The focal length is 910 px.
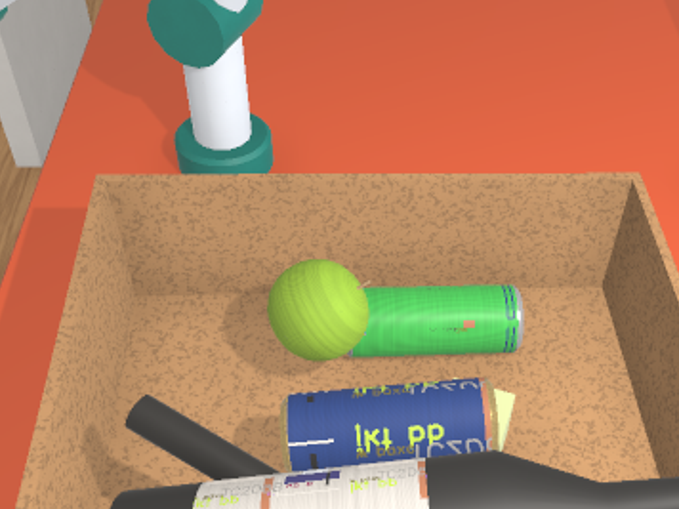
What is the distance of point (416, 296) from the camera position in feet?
2.21

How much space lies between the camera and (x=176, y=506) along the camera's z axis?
43.3 centimetres

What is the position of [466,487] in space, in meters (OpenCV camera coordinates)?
(0.059, 0.109, 0.415)

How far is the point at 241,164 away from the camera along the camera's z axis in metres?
0.83

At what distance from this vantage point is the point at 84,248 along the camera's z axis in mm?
620

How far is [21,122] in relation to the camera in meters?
2.29

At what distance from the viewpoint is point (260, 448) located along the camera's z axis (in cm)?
64.2

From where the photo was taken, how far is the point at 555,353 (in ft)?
2.30

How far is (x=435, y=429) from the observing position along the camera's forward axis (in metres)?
0.55

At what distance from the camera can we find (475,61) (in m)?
1.01
